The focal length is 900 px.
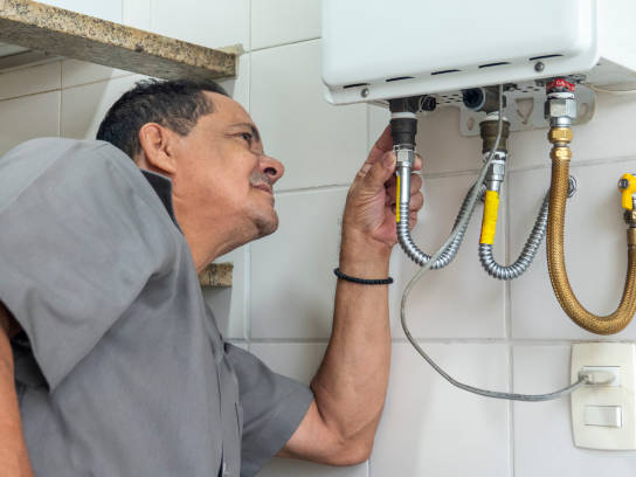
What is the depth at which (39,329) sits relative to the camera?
0.82m

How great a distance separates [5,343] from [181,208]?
0.41 m

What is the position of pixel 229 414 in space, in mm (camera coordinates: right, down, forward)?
(-112, 222, 1140)

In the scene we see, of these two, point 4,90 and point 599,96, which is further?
point 4,90

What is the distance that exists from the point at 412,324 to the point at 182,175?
36 cm

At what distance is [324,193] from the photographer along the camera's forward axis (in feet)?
4.31

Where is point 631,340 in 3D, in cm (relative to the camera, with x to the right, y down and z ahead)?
(36, 12, 103)

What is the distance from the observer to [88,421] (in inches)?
36.5

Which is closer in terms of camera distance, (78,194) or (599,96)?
(78,194)

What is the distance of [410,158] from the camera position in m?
1.07

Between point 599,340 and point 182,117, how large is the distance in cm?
61

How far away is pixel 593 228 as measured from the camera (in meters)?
1.07

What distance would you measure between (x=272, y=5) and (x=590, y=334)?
70 cm

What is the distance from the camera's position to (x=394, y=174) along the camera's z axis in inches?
44.9

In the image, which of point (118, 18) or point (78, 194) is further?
point (118, 18)

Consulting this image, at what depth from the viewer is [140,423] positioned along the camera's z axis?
96cm

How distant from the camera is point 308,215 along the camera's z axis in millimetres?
1329

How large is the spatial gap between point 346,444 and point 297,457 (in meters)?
0.08

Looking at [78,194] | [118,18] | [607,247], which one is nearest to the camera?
[78,194]

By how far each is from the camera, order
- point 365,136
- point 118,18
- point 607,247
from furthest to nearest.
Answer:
point 118,18
point 365,136
point 607,247

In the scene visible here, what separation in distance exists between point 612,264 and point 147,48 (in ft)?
2.31

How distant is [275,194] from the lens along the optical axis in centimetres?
137

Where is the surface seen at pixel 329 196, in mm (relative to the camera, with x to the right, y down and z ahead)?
(16, -60, 1308)
